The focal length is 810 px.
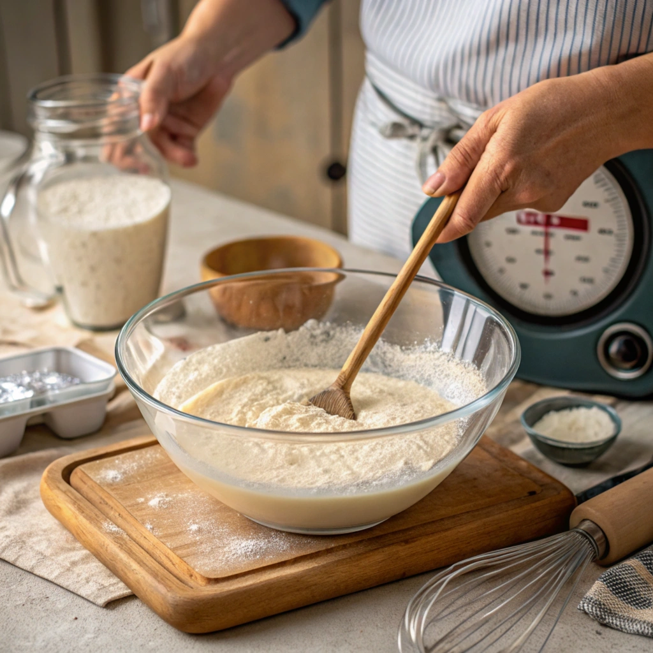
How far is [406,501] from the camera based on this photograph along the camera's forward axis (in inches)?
25.4

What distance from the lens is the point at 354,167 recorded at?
121 centimetres

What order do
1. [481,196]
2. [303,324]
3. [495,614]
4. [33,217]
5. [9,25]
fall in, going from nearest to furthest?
[495,614]
[481,196]
[303,324]
[33,217]
[9,25]

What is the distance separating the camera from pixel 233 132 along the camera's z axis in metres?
2.41

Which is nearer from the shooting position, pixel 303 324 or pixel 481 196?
pixel 481 196

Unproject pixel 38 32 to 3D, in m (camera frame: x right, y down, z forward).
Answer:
(-0.77, -0.79, 2.18)

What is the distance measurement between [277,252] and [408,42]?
0.33m

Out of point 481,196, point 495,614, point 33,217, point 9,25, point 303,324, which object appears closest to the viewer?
point 495,614

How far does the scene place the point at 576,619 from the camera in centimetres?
62

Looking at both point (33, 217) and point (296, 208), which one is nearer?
point (33, 217)

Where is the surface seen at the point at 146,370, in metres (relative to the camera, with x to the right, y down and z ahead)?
(-0.17, 0.04, 0.78)

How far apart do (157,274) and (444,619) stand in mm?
653

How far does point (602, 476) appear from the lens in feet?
2.64

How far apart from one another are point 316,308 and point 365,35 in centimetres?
42

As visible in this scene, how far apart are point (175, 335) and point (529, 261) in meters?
0.41

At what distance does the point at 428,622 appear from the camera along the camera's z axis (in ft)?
1.97

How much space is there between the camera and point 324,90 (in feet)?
6.95

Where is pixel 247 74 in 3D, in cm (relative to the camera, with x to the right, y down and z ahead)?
(-22, -71, 229)

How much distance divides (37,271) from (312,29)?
121cm

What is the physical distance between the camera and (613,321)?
90 centimetres

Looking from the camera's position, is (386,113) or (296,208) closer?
(386,113)

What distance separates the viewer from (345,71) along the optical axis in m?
2.06

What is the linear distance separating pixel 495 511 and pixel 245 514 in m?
0.21
